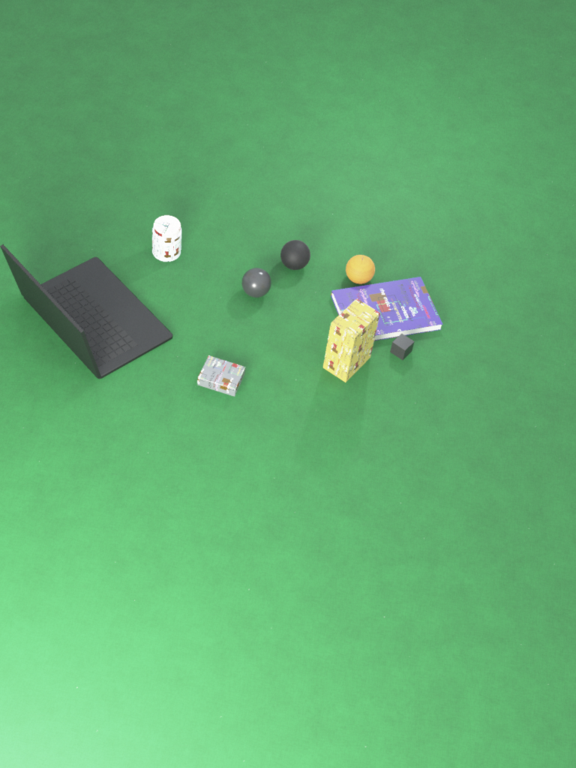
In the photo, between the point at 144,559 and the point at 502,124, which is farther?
the point at 502,124

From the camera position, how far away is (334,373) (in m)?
2.965

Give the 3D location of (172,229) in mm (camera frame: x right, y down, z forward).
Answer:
(-277, -371, 3073)

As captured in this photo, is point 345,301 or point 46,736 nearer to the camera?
point 46,736

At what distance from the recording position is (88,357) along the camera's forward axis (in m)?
2.830

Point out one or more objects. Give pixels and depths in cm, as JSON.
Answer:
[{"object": "jar", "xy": [166, 238], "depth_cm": 307.6}, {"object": "ball", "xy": [256, 282], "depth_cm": 304.0}]

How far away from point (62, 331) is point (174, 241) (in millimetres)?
382

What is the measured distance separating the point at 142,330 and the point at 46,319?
0.722 ft

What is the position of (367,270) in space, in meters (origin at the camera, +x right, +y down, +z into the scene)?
(0.193, -0.276, 3.108)

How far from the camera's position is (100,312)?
300.6cm

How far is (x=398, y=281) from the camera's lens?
3143 mm

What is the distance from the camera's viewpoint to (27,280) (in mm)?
2851

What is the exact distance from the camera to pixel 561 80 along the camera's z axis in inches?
146.68

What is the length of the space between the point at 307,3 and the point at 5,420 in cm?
174.4

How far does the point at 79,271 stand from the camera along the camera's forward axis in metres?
3.079

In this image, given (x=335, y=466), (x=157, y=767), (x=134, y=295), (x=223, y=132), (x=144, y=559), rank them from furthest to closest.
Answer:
1. (x=223, y=132)
2. (x=134, y=295)
3. (x=335, y=466)
4. (x=144, y=559)
5. (x=157, y=767)

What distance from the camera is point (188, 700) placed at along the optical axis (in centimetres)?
244.3

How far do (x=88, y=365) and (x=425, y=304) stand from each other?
0.828m
